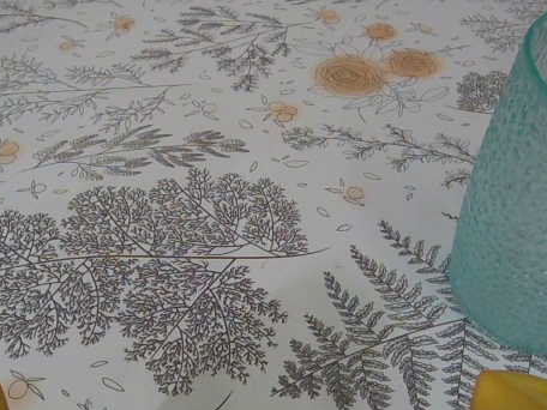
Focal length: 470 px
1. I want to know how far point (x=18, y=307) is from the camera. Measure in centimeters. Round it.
17 cm
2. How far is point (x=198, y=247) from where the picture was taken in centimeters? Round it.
20 cm
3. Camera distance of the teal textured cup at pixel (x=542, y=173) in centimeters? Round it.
12 cm
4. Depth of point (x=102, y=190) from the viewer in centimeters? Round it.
22 cm
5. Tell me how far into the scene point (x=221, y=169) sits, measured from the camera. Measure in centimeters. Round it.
23 cm
